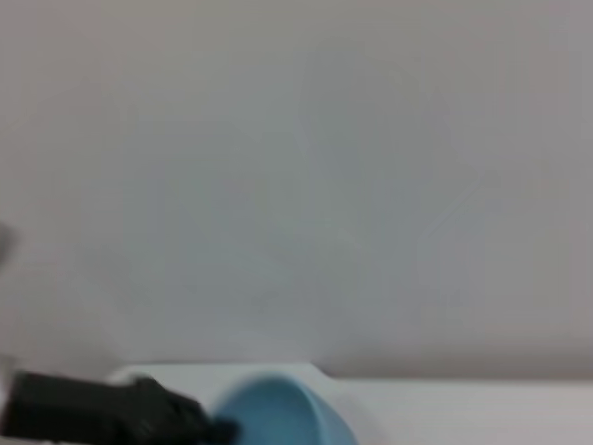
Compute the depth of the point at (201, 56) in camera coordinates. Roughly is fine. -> 51cm
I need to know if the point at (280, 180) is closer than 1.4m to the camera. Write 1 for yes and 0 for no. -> 1
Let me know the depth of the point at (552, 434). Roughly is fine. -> 44cm
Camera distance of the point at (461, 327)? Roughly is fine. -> 55cm
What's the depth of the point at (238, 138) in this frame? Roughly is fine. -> 55cm
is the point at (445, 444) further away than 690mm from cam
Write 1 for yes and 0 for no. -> 0
